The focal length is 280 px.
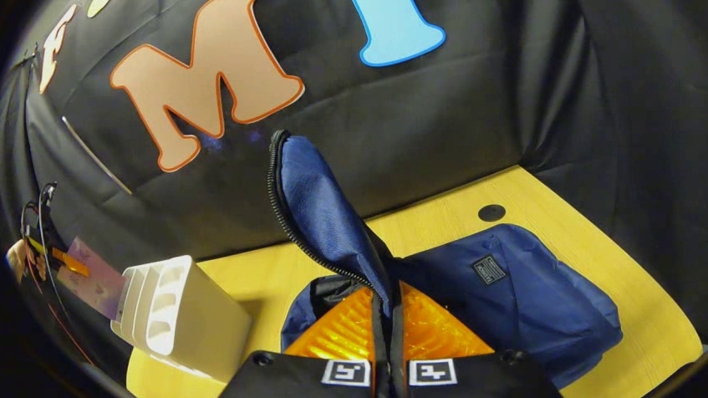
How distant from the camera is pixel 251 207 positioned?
53.7cm

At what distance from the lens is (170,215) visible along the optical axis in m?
0.535

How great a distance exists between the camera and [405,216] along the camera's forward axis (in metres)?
0.530

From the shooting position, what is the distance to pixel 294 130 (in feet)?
1.412

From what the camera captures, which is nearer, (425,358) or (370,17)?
(425,358)

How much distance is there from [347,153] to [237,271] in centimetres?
45.5

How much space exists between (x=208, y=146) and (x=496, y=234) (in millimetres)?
514

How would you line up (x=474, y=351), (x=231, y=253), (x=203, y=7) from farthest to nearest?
(x=231, y=253) > (x=203, y=7) > (x=474, y=351)

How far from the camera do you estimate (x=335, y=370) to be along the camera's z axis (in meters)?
0.071

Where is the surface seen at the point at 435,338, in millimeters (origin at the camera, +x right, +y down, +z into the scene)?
(30, 65, 91)

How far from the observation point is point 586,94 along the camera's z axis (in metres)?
0.370

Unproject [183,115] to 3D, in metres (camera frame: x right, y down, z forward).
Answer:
(-0.310, -0.154, 0.383)

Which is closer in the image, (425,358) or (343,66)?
(425,358)

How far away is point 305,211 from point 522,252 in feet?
1.083

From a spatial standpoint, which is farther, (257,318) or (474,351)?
(257,318)

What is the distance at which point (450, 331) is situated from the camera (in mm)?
93

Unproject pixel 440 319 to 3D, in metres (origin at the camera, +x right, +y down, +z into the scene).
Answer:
(0.035, 0.061, 0.101)

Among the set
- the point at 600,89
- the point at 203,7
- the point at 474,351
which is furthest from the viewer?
the point at 600,89

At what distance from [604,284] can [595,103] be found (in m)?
0.454

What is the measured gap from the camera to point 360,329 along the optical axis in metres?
0.099

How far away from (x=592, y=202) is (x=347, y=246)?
727 mm

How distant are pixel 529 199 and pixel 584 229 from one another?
0.133 metres

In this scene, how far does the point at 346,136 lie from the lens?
1.456 feet
